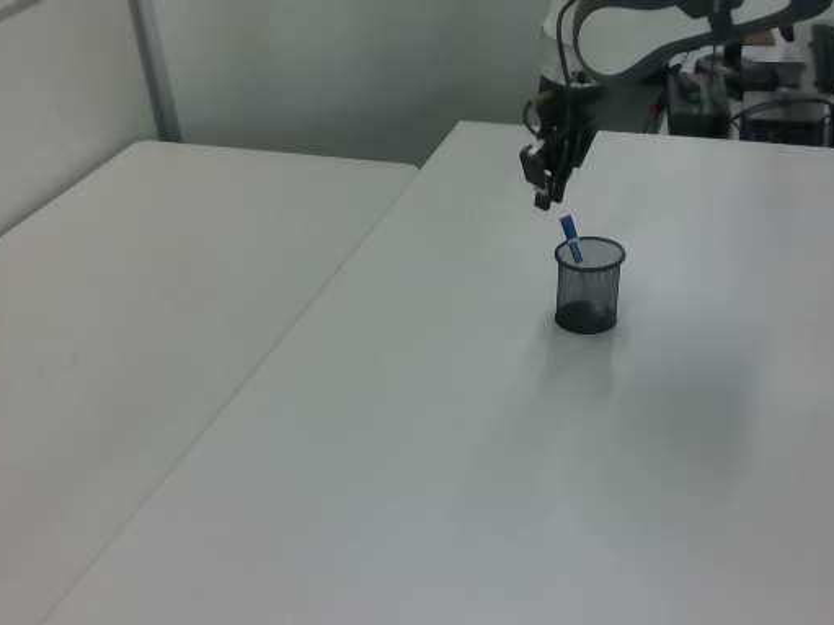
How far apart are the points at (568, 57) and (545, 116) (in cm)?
8.5
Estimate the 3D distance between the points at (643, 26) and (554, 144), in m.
0.253
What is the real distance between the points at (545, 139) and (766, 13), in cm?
33.9
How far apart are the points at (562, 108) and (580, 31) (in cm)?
16.8
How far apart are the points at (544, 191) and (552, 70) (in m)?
0.167
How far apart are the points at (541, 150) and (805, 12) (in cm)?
37.0
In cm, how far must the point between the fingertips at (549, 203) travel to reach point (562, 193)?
2.1
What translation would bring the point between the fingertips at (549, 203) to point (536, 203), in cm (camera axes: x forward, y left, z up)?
-2.0, 2.0, -0.4
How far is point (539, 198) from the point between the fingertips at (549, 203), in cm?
3.2
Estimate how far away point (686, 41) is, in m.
0.970
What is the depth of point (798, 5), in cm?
90.8
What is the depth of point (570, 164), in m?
1.273
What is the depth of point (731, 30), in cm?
94.5
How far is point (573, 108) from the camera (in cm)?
118.0
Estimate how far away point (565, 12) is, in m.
1.107
